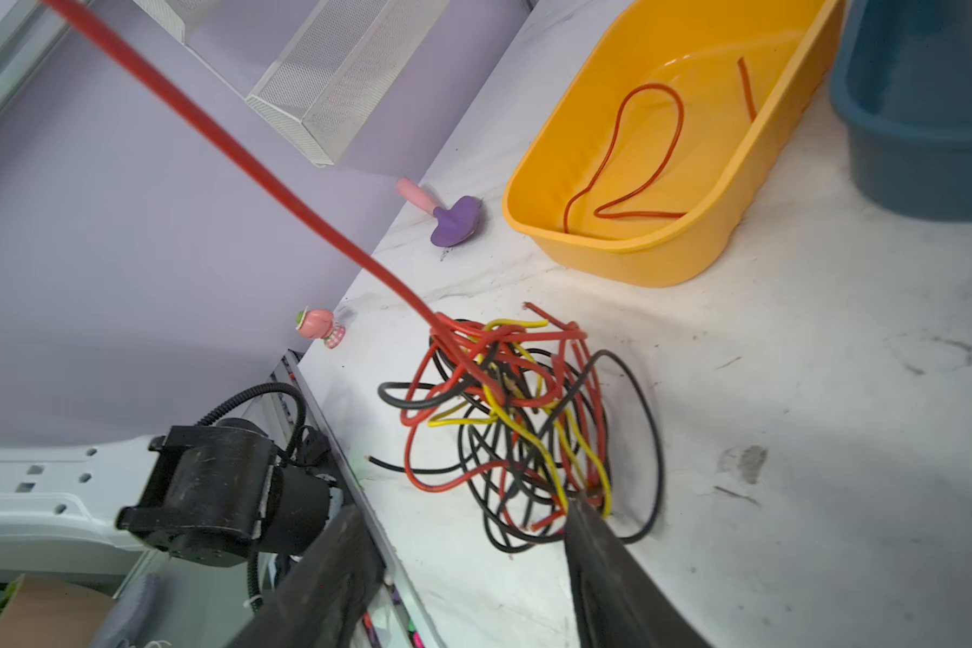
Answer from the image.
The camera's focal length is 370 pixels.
In the pointing direction, the distance still to close between the jaws and the yellow oval plastic tub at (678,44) is 32.6 centimetres.
The side offset from the fingertips to the yellow oval plastic tub works out to 19.8 centimetres to the right.
